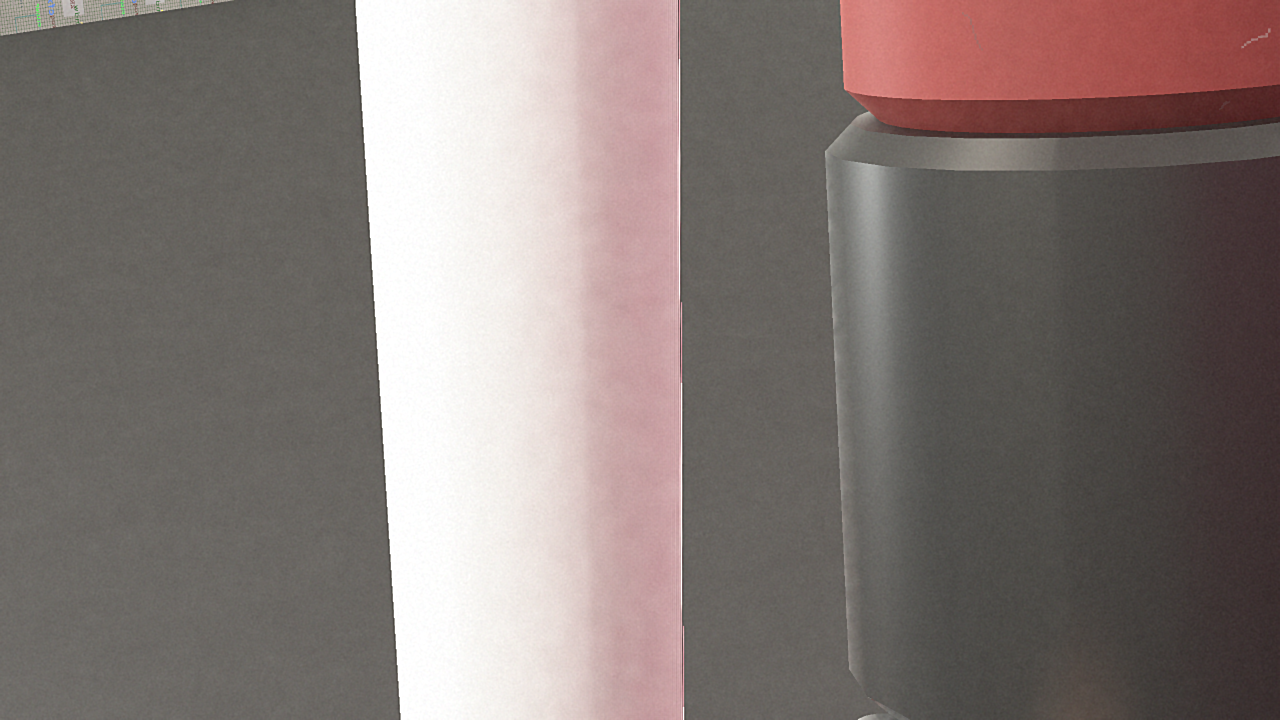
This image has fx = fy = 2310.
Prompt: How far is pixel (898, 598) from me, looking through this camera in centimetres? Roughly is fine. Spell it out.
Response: twenty centimetres

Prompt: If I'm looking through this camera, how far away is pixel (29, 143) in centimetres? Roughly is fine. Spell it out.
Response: three hundred twenty-three centimetres

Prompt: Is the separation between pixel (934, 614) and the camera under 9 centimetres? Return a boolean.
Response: false

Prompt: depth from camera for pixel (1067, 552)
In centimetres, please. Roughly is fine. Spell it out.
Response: nineteen centimetres

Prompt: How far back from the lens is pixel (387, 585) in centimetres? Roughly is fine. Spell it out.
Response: one hundred twenty-seven centimetres

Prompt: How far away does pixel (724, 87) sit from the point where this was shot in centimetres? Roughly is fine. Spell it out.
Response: three hundred thirty-nine centimetres

